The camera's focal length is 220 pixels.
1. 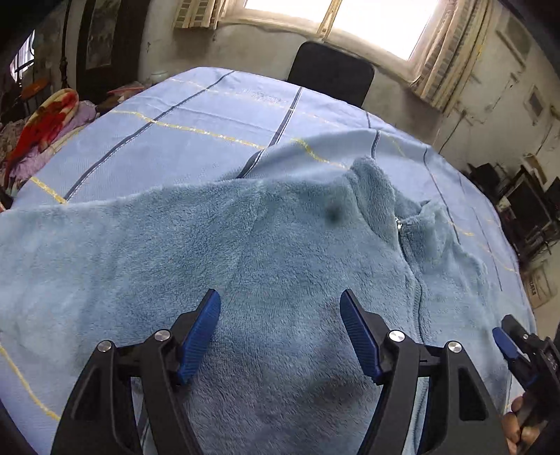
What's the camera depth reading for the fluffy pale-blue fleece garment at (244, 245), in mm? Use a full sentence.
The distance between the lens and the fluffy pale-blue fleece garment at (244, 245) is 128 millimetres.

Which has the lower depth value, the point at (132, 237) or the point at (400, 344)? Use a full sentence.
Between the point at (400, 344) and the point at (132, 237), the nearer to the camera turns out to be the point at (400, 344).

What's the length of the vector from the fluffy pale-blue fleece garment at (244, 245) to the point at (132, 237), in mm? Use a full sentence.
distance from the fluffy pale-blue fleece garment at (244, 245) to the point at (132, 237) is roughly 73 millimetres

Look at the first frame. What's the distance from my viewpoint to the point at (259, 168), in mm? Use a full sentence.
Measured from the camera, the point at (259, 168) is 186 millimetres away.

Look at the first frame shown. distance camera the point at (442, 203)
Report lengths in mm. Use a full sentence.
From where the picture was taken, the point at (442, 203) is about 295 millimetres away.

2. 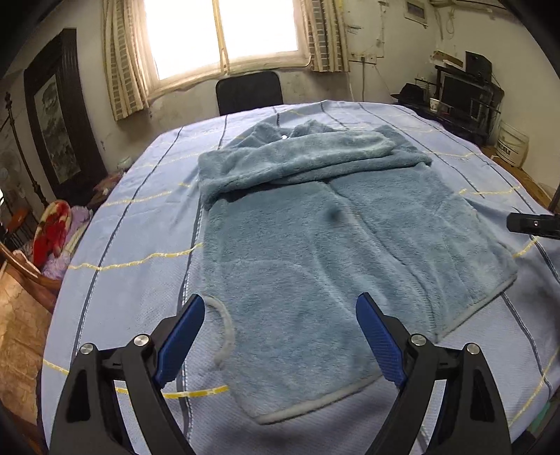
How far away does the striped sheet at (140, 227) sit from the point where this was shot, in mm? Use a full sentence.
The z-distance from the camera to the striped sheet at (140, 227) is 265 millimetres.

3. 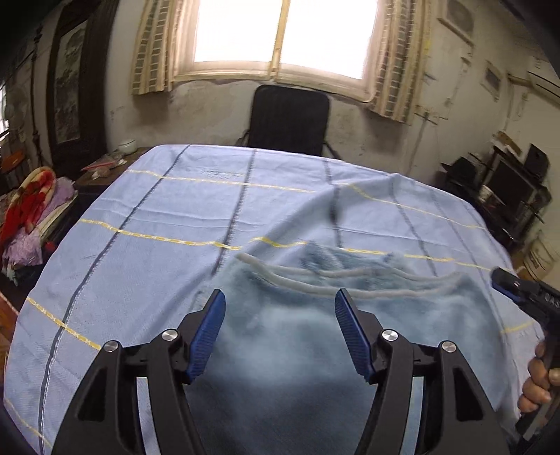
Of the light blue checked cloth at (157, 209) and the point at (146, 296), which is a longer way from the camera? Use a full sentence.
Between the point at (146, 296) and the light blue checked cloth at (157, 209), the one that lies farther from the camera is the light blue checked cloth at (157, 209).

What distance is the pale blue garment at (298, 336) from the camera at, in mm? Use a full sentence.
The camera sees the pale blue garment at (298, 336) at a depth of 149 millimetres.

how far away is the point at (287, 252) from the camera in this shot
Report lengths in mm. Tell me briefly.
The point at (287, 252) sits 252 millimetres from the camera.

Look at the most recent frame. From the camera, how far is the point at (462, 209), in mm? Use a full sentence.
Relative to the camera, the point at (462, 209) sits at a depth of 470 millimetres.

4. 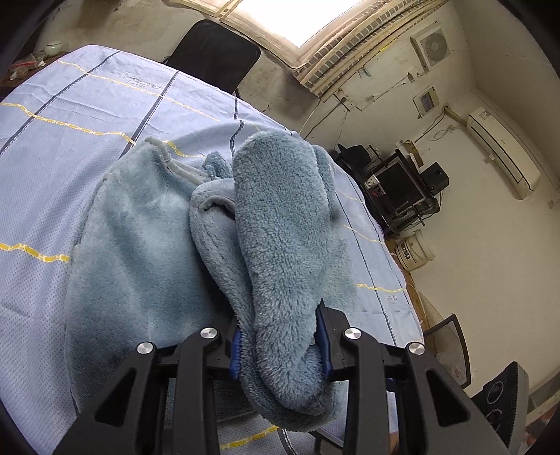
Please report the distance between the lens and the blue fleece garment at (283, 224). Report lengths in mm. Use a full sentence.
The range from the camera to the blue fleece garment at (283, 224) is 97 millimetres.

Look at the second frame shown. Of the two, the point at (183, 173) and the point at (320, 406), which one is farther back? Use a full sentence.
Of the point at (183, 173) and the point at (320, 406), the more distant from the viewpoint is the point at (183, 173).

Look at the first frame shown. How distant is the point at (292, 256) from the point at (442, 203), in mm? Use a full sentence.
The actual distance between the point at (442, 203) and the point at (292, 256) is close to 326 millimetres.

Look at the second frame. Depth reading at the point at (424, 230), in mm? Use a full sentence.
The distance between the lens and the point at (424, 230) is 188 millimetres.

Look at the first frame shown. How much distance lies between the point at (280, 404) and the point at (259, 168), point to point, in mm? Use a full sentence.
A string stretched from the point at (280, 404) to the point at (259, 168) would measure 179 millimetres.

